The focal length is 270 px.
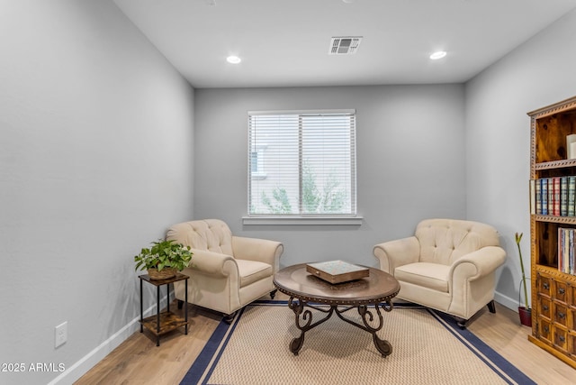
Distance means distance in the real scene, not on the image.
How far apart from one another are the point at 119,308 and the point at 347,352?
182cm

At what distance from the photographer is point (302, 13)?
2236mm

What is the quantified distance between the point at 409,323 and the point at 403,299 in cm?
37

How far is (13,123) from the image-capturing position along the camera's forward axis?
140cm

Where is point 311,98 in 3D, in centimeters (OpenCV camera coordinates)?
(32, -126, 369)

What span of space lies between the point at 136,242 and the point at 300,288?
4.92 feet

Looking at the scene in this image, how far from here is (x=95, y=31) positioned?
1953 mm

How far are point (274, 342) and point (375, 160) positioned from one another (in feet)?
8.25

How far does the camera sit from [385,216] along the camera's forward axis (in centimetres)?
361

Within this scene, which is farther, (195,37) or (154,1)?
(195,37)

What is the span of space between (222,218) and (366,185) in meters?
1.98

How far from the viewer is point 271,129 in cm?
375

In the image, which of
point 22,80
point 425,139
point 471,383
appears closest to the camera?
point 22,80

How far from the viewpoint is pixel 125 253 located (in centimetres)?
227

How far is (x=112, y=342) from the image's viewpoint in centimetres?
209

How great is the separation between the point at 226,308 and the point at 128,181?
4.59 feet

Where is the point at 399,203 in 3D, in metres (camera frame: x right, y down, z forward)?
(1.47, 0.14, 3.61)

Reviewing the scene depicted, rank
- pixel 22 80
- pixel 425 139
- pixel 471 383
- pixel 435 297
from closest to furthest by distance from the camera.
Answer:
pixel 22 80 → pixel 471 383 → pixel 435 297 → pixel 425 139

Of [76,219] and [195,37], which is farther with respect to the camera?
[195,37]

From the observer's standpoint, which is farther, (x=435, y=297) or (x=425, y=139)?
(x=425, y=139)

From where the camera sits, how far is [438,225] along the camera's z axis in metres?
3.27

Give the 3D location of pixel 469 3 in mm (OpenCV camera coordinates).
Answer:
(1404, -1463, 2121)

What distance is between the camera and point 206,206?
12.2ft
